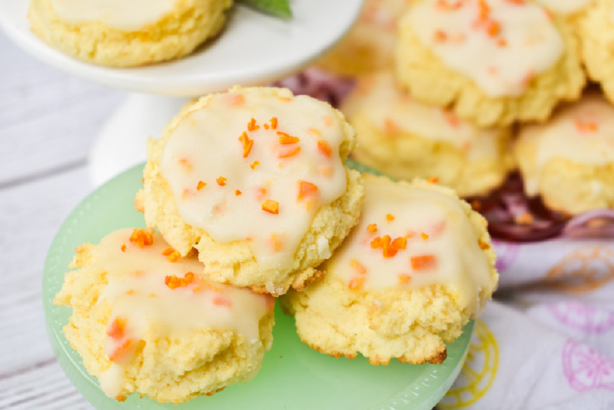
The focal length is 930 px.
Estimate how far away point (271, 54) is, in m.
0.310
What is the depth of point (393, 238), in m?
0.272
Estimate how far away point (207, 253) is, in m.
0.254
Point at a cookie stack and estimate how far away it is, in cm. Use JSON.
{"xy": [267, 247], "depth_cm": 24.9}
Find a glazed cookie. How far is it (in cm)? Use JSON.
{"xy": [157, 322], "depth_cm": 24.1}
